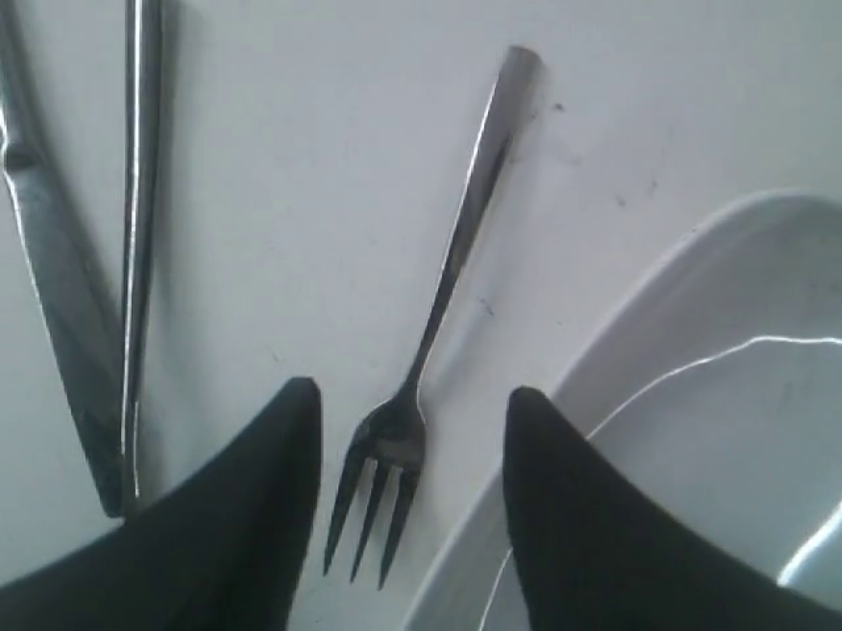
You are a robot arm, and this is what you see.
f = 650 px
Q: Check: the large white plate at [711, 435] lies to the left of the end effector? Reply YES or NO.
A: NO
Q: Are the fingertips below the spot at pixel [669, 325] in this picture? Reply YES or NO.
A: YES
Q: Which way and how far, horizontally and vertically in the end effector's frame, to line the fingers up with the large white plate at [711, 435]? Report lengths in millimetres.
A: right: 91 millimetres and down: 39 millimetres
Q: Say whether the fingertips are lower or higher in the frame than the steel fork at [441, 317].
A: lower
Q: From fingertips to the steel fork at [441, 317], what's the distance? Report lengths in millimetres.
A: 77 millimetres
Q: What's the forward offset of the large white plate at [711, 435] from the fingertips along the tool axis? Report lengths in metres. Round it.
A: 0.07 metres
